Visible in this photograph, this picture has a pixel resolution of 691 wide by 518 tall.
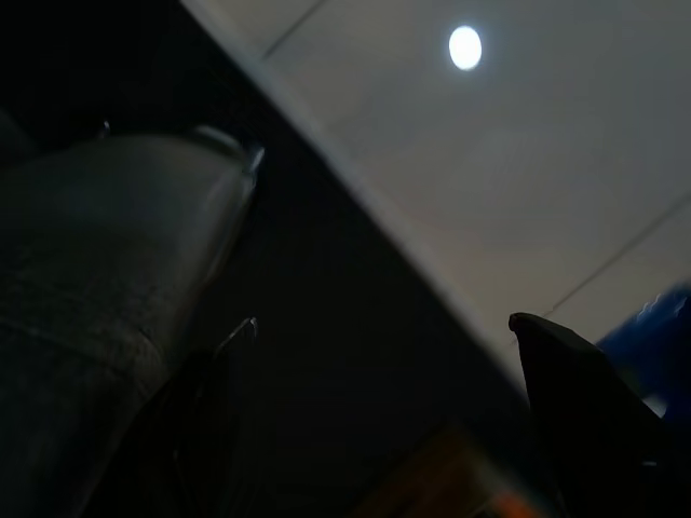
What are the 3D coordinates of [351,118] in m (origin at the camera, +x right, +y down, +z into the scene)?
(0.007, -0.181, 0.586)

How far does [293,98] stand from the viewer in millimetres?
577

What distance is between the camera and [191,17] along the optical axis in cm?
55.5

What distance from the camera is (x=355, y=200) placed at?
61.8cm

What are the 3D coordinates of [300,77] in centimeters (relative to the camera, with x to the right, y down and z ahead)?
(-6.0, -23.0, 57.1)

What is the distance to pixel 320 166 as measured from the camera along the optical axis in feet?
1.970

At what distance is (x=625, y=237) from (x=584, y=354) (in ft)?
2.126

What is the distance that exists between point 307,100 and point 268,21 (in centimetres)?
10.8

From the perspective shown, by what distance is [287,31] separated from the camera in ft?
1.834

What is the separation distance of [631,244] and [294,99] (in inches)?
20.30

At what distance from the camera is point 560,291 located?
0.645 metres

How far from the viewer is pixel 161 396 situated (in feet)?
0.252

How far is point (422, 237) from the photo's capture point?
64.0 cm

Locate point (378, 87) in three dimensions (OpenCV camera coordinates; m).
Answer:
(0.042, -0.218, 0.577)

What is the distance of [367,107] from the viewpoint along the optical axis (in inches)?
22.93
